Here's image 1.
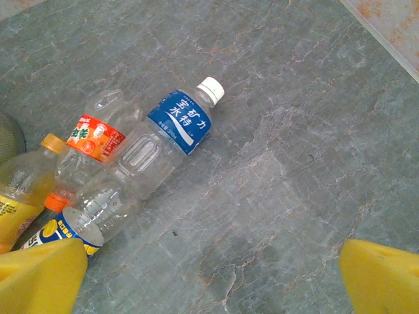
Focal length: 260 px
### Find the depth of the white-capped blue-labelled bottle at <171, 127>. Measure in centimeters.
The camera sees the white-capped blue-labelled bottle at <171, 127> at a depth of 27.3 cm.

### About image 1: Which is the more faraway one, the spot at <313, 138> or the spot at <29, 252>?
Ranking the spot at <313, 138> and the spot at <29, 252> by depth, the farther comes out as the spot at <313, 138>.

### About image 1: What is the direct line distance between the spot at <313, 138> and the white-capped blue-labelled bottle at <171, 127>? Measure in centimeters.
From the spot at <313, 138> to the white-capped blue-labelled bottle at <171, 127> it is 17.3 cm.

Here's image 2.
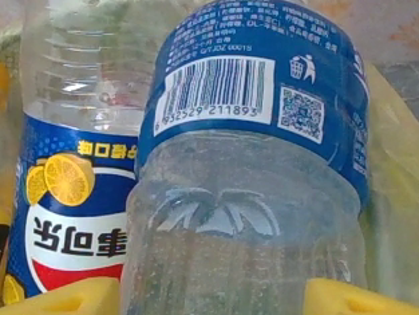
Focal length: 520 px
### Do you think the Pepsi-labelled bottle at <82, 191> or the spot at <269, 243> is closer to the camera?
Looking at the Pepsi-labelled bottle at <82, 191> and the spot at <269, 243>, the camera sits closer to the spot at <269, 243>.

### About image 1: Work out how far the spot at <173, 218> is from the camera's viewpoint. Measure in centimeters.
The distance from the camera to the spot at <173, 218> comes out to 30.2 cm.

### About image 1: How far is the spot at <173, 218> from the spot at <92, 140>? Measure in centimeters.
The direct distance between the spot at <173, 218> and the spot at <92, 140> works out to 12.7 cm.

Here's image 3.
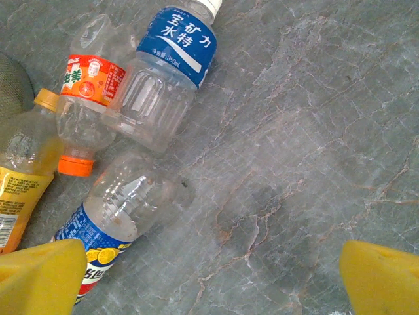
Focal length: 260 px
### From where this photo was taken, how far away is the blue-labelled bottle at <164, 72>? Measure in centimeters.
In camera coordinates, the blue-labelled bottle at <164, 72> has a depth of 21.7 cm.

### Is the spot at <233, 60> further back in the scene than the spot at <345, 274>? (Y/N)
Y.

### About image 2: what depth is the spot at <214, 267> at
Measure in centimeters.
The distance from the camera to the spot at <214, 267> is 11.0 cm.

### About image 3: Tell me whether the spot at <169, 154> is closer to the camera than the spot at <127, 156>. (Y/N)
N.

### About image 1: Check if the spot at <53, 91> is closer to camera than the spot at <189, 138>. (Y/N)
N.

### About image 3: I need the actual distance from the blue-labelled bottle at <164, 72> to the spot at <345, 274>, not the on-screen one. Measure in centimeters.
The direct distance between the blue-labelled bottle at <164, 72> and the spot at <345, 274> works out to 19.2 cm.

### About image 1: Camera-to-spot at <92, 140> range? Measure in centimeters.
The distance from the camera to the spot at <92, 140> is 28.4 cm.

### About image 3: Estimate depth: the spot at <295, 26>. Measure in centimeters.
Along the camera's viewing axis, the spot at <295, 26> is 25.8 cm out.

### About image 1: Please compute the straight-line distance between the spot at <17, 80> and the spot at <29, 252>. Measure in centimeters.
The distance of the spot at <17, 80> from the spot at <29, 252> is about 43.4 cm.

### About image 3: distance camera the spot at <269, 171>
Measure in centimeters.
Measured from the camera, the spot at <269, 171> is 23.9 cm away.

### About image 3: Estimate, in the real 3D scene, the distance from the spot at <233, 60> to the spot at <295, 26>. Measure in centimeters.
The spot at <295, 26> lies at a distance from the spot at <233, 60> of about 7.1 cm.

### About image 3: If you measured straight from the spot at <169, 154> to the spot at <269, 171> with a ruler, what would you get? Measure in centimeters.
The straight-line distance between the spot at <169, 154> and the spot at <269, 171> is 10.3 cm.

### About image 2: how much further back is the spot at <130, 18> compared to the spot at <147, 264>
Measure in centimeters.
The front-to-back separation from the spot at <147, 264> back to the spot at <130, 18> is 6.6 cm.

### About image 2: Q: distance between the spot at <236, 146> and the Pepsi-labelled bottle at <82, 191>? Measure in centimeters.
The distance from the spot at <236, 146> to the Pepsi-labelled bottle at <82, 191> is 7.9 cm.

